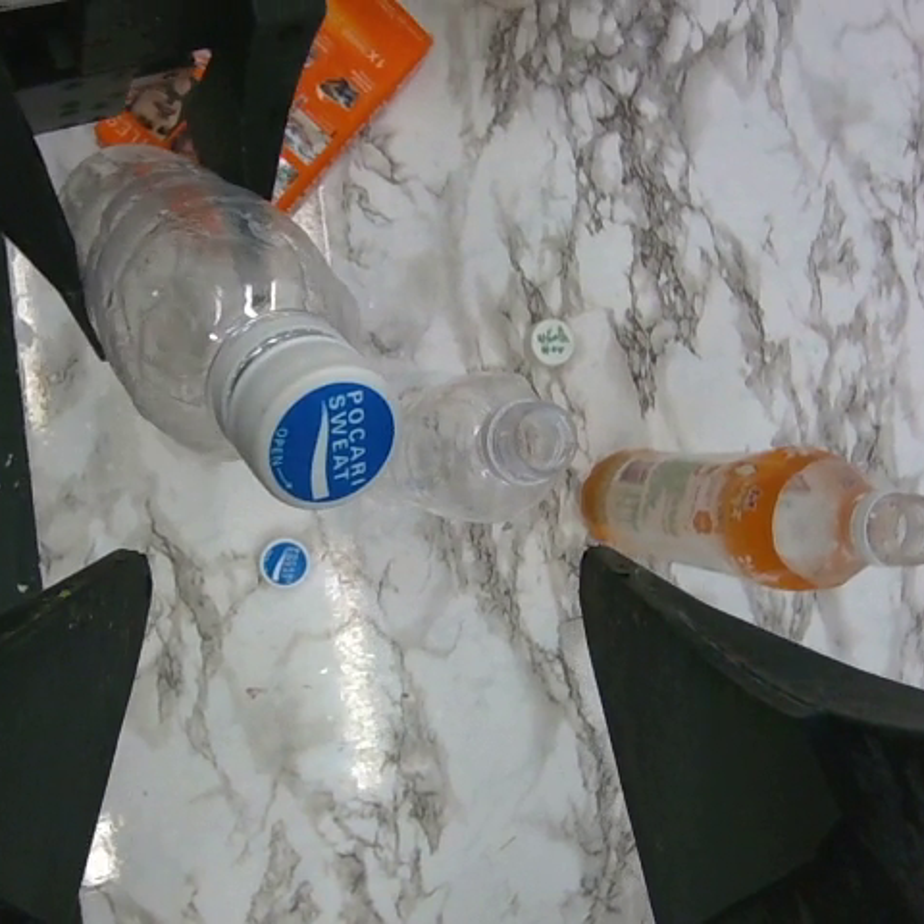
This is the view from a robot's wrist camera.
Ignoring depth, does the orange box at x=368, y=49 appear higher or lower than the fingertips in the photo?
higher
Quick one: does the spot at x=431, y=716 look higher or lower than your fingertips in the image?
lower
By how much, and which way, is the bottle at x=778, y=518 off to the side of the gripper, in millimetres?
169 mm to the right
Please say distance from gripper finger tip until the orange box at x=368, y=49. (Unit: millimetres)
381 mm
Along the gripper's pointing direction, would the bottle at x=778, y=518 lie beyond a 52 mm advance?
yes
